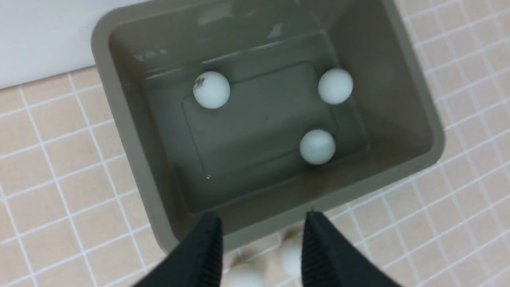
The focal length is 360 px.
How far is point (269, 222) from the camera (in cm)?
31.7
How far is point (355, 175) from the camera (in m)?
0.371
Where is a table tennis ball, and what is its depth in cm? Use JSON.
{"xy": [211, 88], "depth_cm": 38.5}
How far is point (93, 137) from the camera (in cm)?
38.0
